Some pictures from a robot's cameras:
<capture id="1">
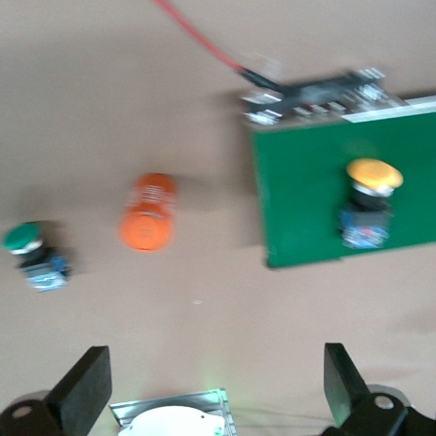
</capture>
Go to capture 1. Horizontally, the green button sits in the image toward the left.
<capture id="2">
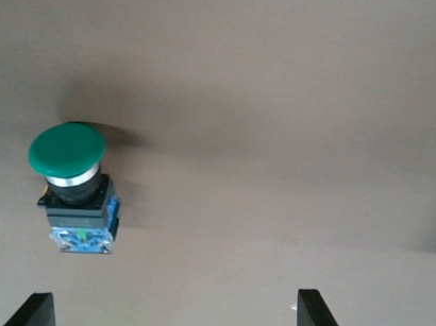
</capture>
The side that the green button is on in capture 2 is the left.
